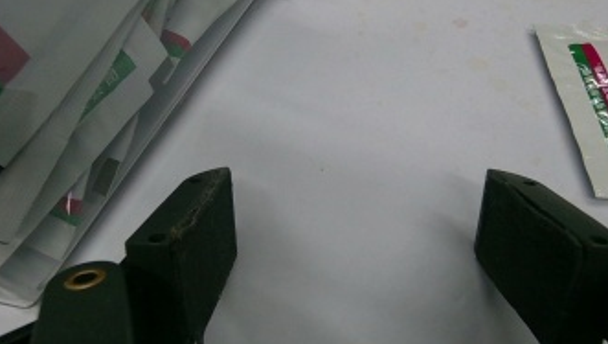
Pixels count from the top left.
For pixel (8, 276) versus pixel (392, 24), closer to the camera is pixel (8, 276).
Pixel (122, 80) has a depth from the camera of 10cm.
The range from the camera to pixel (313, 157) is 12cm.
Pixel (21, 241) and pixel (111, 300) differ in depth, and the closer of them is pixel (111, 300).
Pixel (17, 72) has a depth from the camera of 7cm.
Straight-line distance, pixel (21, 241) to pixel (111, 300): 5cm.
